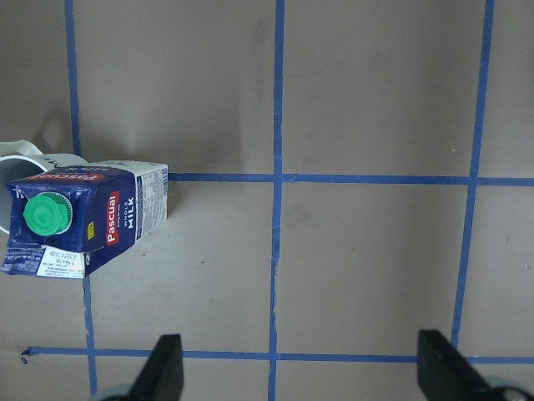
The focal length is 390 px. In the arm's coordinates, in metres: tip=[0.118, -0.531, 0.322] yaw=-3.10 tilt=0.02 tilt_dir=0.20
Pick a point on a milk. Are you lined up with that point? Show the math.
Milk: at (80, 222)
Going straight down, the gripper lands at: (283, 217)
Offset right in the picture: about -0.153 m
Offset up in the picture: about 0.031 m
Picture right, in the arm's axes = (cos(yaw), sin(yaw)) = (cos(-3.10), sin(-3.10)) = (-0.999, -0.042)
Picture up, in the arm's axes = (-sin(yaw), cos(yaw)) = (0.042, -0.999)
Move = offset right * picture right + offset up * picture up = -0.153 * (-0.999, -0.042) + 0.031 * (0.042, -0.999) = (0.154, -0.025) m
New position = tip + move = (0.118, -0.531) + (0.154, -0.025) = (0.272, -0.556) m
Distance to move = sqrt(0.154^2 + (-0.025)^2) = 0.156 m
Lined up (within 0.02 m)? 0.156 >= 0.02, so no
